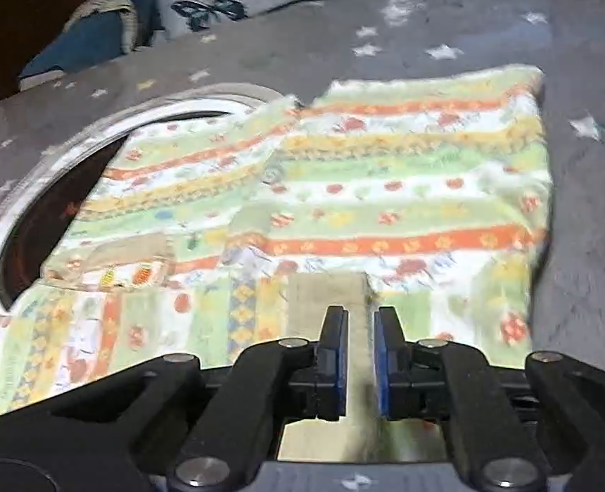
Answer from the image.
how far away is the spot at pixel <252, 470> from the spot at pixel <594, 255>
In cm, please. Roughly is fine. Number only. 20
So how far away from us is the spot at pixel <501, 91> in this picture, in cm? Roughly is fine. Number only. 31
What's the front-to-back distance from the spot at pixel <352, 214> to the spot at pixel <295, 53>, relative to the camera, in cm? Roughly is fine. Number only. 20
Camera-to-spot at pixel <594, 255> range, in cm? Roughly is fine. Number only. 21
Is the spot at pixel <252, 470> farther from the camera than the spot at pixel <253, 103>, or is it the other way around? spot at pixel <253, 103>
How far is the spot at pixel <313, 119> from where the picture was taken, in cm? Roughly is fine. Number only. 36
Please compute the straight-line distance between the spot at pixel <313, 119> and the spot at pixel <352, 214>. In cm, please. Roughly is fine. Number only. 11
